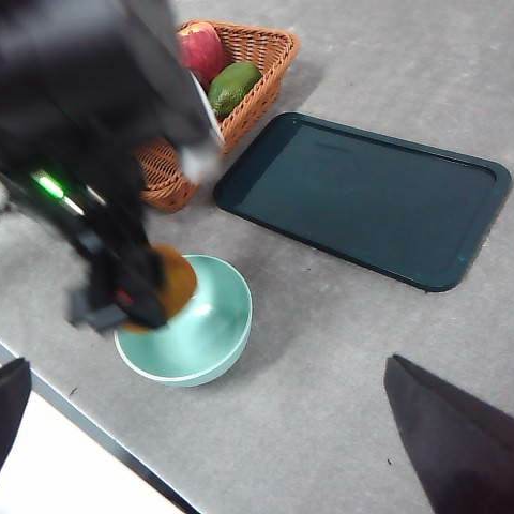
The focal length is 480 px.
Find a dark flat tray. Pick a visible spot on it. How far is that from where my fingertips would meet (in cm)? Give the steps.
Where the fingertips would meet: at (211, 371), depth ≈ 12.3 cm
Dark flat tray: at (365, 197), depth ≈ 49.2 cm
Forward = object depth - fingertip depth = 49.2 - 12.3 = 36.9 cm
Right of the fingertips ≈ 15.9 cm
Down from the fingertips ≈ -8.9 cm
Distance = sqrt(forward^2 + right^2 + down^2) = sqrt(36.9^2 + 15.9^2 + (-8.9)^2) = 41.2 cm
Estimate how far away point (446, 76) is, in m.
0.57
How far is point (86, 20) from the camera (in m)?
0.17
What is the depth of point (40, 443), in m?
0.42
